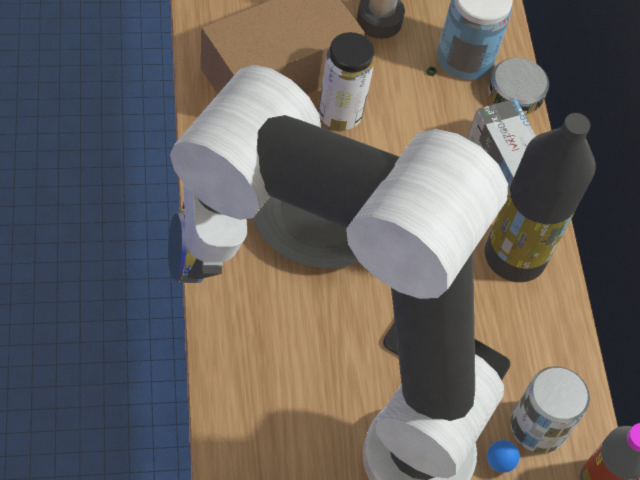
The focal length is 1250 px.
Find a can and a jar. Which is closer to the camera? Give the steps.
Can: at (549, 409), depth ≈ 148.7 cm
Jar: at (346, 80), depth ≈ 169.0 cm
Compare the depths: 148.7 < 169.0
Closer to the camera: can
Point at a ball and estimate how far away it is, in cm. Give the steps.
Location: (503, 456)
Edges: (492, 445), (514, 467)
Apparent size = √((514 − 492)² + (467 − 445)²) = 31 px
True size ≈ 3.8 cm
Depth = focal length × true size ÷ apparent size = 1250 × 3.8 ÷ 31 = 153.2 cm
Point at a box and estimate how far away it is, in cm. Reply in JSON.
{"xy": [276, 40], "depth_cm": 174.7}
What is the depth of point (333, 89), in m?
1.72
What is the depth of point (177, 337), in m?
2.63
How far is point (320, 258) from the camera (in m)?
1.67
